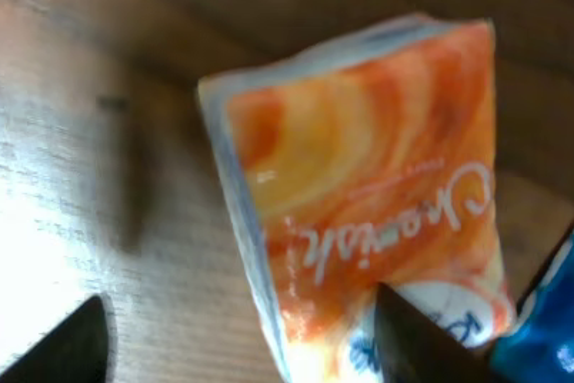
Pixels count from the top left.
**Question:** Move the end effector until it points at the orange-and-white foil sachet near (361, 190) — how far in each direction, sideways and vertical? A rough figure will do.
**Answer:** Right 0.03m and up 0.03m

